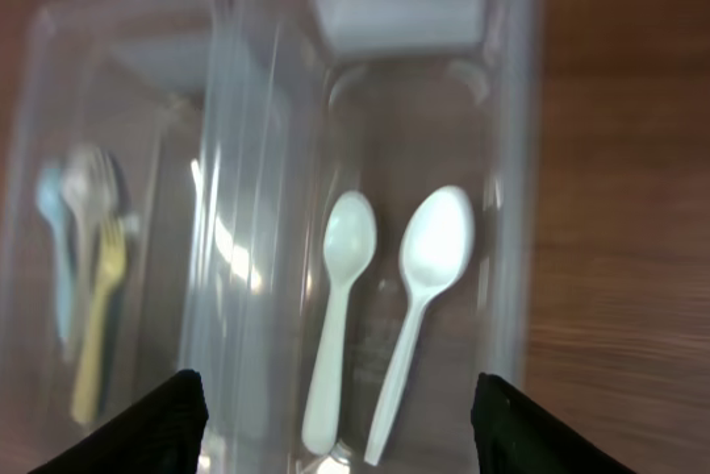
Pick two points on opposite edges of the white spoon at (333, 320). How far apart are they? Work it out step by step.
Real span ≈ 16.4 cm
Edge pixels: (307, 448), (360, 194)
Span in the image = sqrt((360 - 307)^2 + (448 - 194)^2) = 259 px
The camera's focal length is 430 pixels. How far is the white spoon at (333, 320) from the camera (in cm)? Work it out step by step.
Depth = focal length * real span / span in the image = 430 * 16.4 / 259 = 27.2 cm
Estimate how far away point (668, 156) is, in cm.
22.9
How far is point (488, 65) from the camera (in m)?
0.262
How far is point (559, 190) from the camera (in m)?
0.244
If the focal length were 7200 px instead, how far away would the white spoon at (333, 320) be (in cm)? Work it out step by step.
Depth = focal length * real span / span in the image = 7200 * 16.4 / 259 = 455.9 cm
